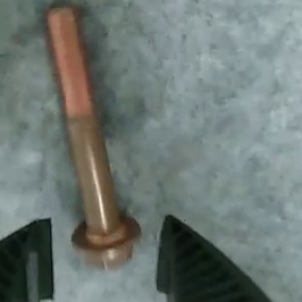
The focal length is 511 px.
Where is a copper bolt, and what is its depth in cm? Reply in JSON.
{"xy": [82, 132], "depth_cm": 13.8}
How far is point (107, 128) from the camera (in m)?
0.148
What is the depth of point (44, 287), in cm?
12.3
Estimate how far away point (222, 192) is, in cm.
15.9
